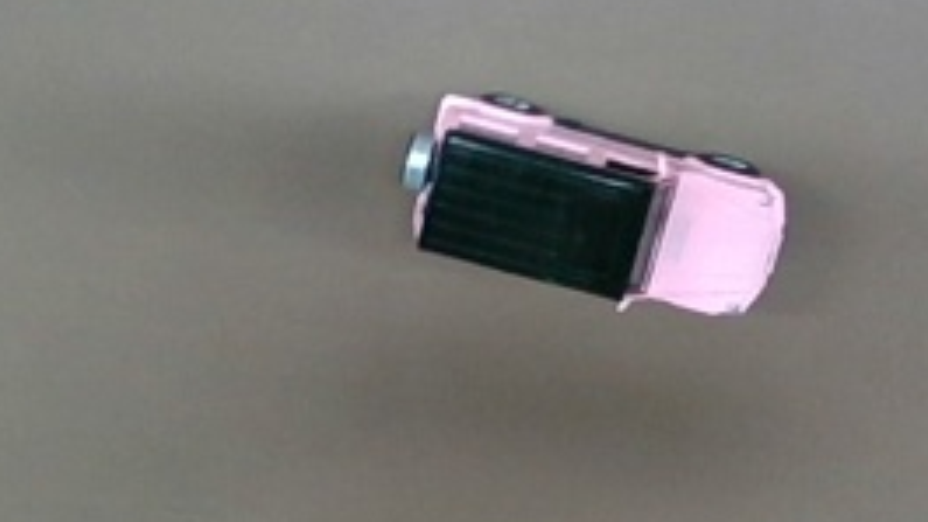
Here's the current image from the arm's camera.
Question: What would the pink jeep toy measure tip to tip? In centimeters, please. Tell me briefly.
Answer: Around 13.0 cm, longest side.

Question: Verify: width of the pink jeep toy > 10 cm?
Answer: No

